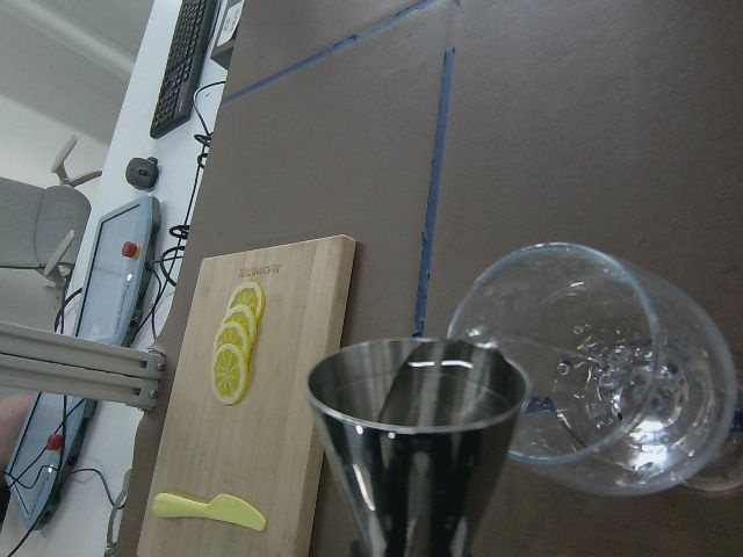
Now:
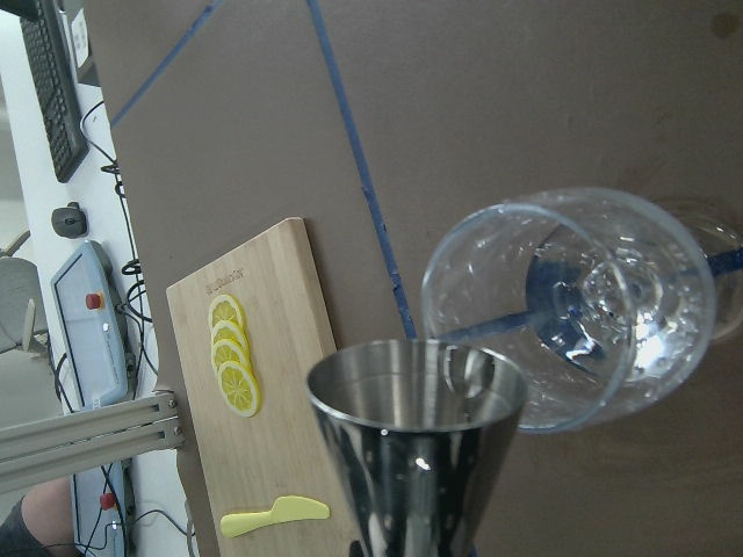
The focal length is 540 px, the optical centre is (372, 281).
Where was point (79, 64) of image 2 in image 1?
[219, 43]
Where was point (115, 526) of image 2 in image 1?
[51, 469]
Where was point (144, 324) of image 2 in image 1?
[166, 287]
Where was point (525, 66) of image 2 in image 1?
[615, 178]
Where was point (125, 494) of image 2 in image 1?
[74, 443]
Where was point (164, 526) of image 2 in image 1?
[96, 488]
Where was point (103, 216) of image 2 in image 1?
[175, 179]
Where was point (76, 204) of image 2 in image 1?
[155, 160]
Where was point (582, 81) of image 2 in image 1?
[663, 209]
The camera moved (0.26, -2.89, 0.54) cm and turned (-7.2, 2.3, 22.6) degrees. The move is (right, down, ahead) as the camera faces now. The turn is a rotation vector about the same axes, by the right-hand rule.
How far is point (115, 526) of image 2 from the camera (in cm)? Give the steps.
Match in image 1: (51, 469)
Lens distortion: small
Without the rotation = (51, 469) rotated by (7.2, -2.3, -22.6) degrees = (120, 509)
Shift in y = 509 - 526 = -17 px
Pixels from centre = 509 - 281 = 228 px
Depth = (focal length * move down - pixels from centre * move ahead) / shift = (540 * (-2.89) - 228 * 0.54) / (-17) = (-1560.6 - 123.12) / (-17) = -1683.72 / (-17) = 99.0 cm
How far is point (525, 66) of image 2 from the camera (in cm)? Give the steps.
Match in image 1: (615, 178)
Lens distortion: small
Without the rotation = (615, 178) rotated by (7.2, -2.3, -22.6) degrees = (527, 24)
Shift in y = 24 - 66 = -42 px
Pixels from centre = 24 - 281 = -257 px
Depth = (focal length * move down - pixels from centre * move ahead) / shift = (540 * (-2.89) - (-257) * 0.54) / (-42) = (-1560.6 - (-138.78)) / (-42) = -1421.82 / (-42) = 33.9 cm
